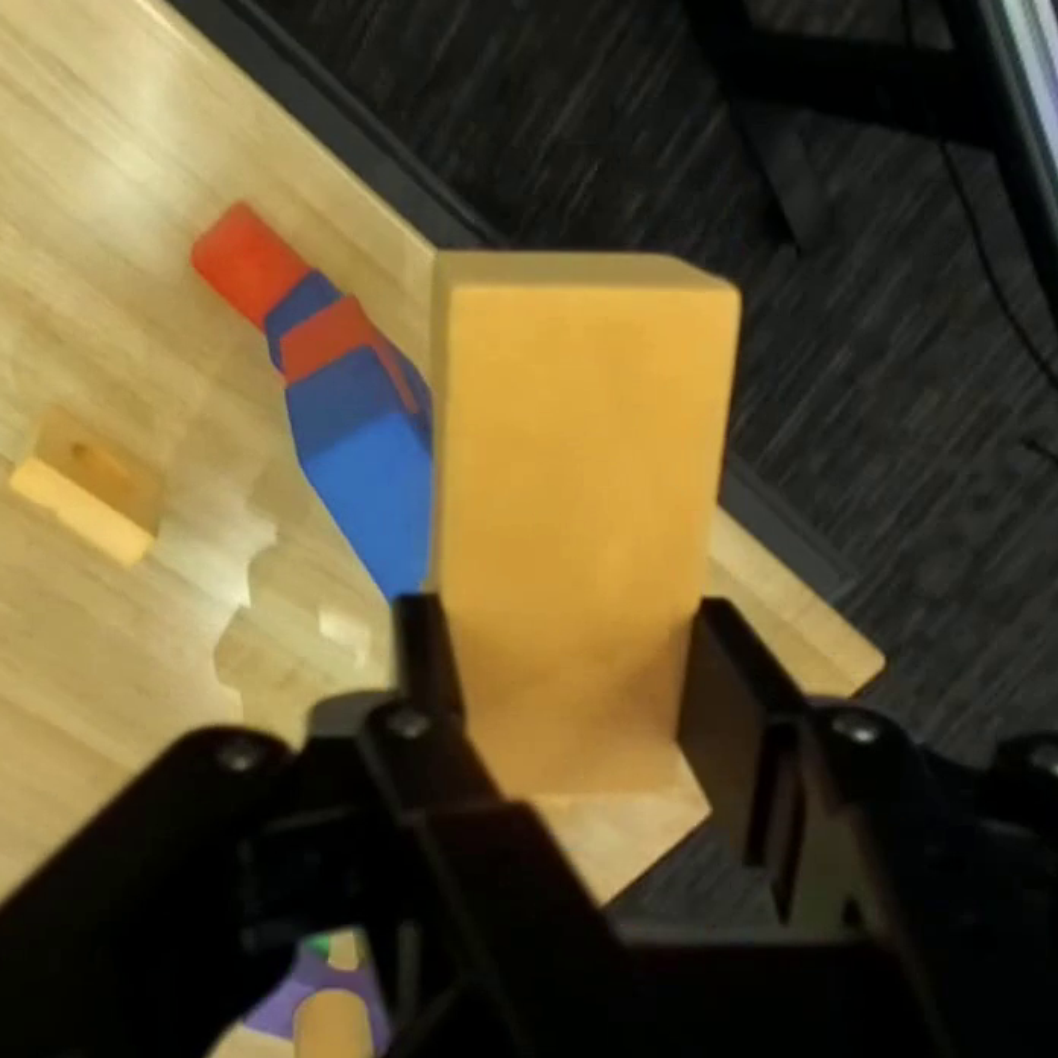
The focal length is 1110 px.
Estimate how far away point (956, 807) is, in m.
0.106
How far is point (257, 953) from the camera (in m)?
0.117
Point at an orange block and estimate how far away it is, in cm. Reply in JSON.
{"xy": [586, 440], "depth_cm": 16.2}
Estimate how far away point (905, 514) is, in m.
1.840
